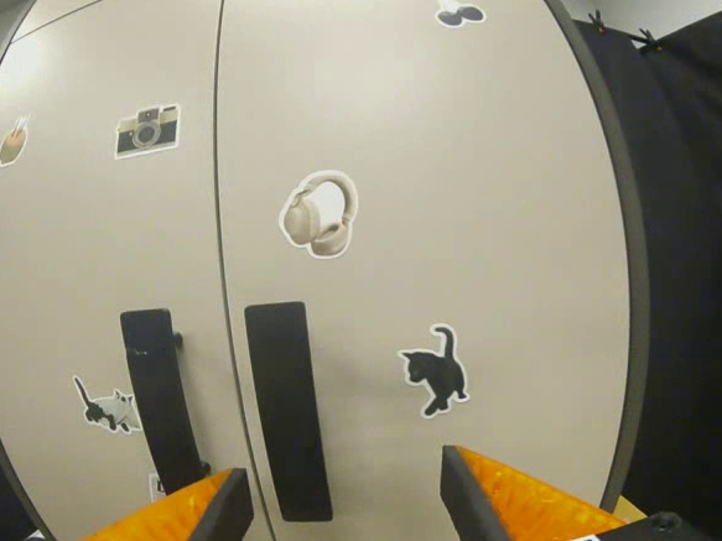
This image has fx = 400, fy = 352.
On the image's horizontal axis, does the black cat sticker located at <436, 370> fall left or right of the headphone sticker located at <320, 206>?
right
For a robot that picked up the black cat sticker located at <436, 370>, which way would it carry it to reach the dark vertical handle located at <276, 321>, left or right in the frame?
left
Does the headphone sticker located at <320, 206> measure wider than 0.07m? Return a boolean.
false
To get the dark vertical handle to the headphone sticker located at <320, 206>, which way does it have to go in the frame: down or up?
up
